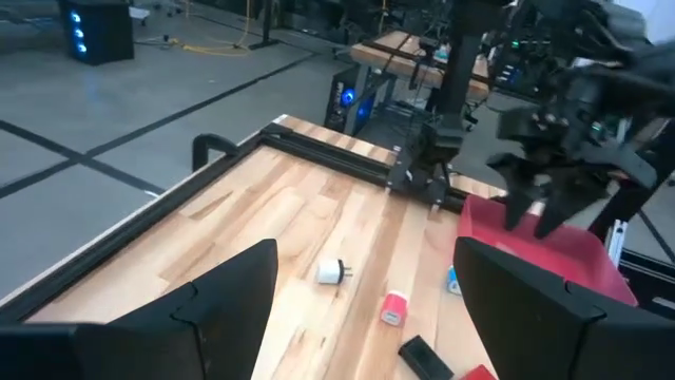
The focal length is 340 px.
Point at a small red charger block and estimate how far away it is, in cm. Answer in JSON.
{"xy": [394, 305], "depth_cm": 46.5}
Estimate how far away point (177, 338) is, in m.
0.052
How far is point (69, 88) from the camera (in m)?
2.802
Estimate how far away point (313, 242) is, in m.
0.579
